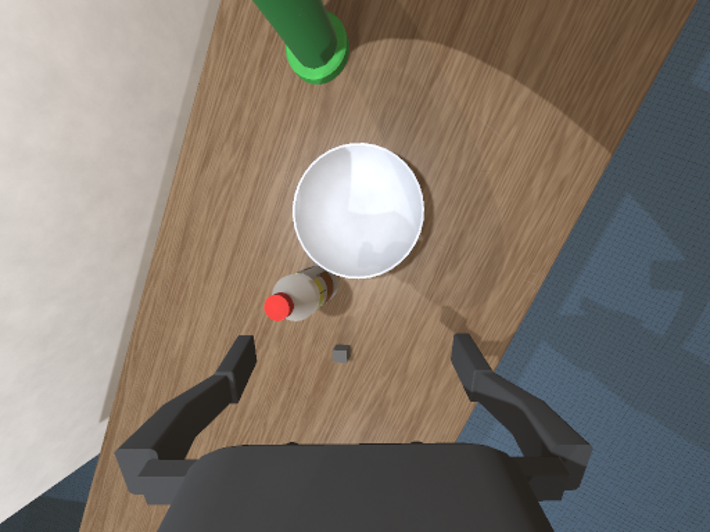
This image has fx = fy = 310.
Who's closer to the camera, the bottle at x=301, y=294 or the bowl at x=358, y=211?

bottle

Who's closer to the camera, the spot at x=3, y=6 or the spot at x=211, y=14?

spot at x=3, y=6

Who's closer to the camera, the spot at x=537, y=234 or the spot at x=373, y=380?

spot at x=537, y=234

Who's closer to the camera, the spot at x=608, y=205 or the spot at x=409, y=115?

spot at x=409, y=115

